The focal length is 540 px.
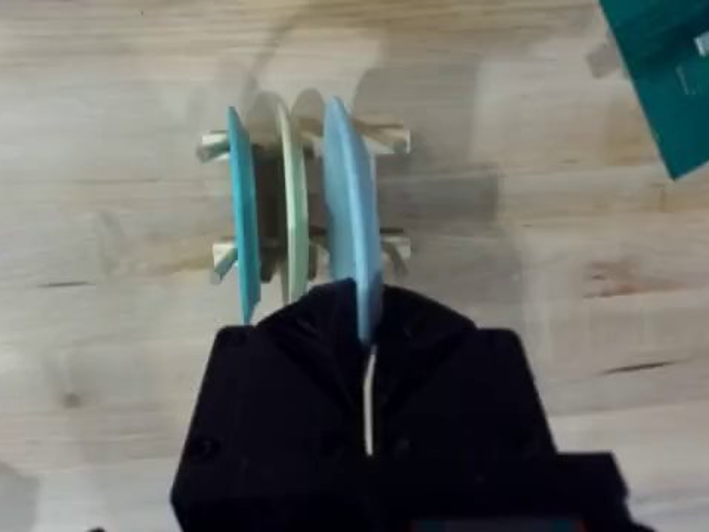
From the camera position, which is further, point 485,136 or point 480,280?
point 480,280

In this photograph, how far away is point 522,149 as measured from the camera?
1.143ft

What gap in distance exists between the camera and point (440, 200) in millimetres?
355

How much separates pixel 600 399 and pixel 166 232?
0.331 meters

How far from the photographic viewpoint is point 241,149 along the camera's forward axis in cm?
27.1

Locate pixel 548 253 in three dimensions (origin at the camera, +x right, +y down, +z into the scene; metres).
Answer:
(0.133, -0.009, 0.368)

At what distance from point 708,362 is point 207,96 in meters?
0.398

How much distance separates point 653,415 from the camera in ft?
1.331

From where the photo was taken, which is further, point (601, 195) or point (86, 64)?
point (601, 195)

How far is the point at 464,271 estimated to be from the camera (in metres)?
0.368

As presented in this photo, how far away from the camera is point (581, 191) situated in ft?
1.172

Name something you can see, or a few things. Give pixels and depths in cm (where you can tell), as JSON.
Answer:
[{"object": "dish rack", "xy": [305, 256], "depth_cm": 24.3}, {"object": "sky-blue plate", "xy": [344, 222]}, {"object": "cream plate", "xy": [290, 209]}, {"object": "teal plate", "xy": [241, 215]}]

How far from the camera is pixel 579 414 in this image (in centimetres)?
40.2

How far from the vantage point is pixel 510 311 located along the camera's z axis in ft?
1.239

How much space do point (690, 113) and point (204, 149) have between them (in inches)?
12.22

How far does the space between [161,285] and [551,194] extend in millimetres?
266

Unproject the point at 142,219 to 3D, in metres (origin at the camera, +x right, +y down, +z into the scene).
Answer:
(-0.136, -0.030, 0.349)
